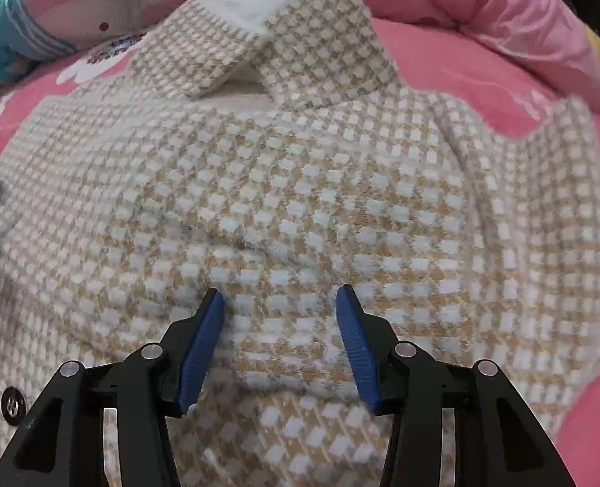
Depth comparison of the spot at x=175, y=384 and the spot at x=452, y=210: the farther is the spot at x=452, y=210.
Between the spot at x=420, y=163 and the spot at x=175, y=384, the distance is 0.16 m.
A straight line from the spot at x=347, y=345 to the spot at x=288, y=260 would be 0.05 m long.
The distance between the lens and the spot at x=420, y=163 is 0.16 m.
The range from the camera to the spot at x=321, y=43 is 0.18 m.
